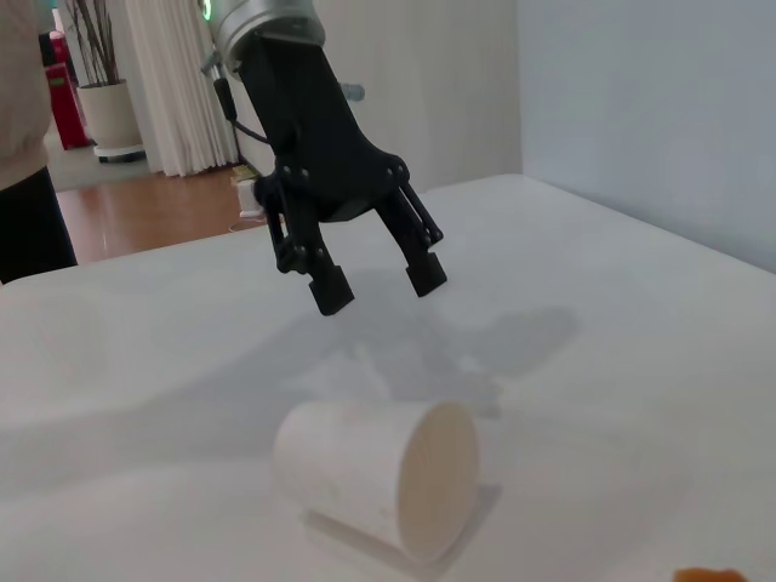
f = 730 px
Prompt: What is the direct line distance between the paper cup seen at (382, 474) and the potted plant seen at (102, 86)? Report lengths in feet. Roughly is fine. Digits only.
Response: 13

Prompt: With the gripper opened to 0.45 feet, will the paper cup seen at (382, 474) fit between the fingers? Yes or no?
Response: yes

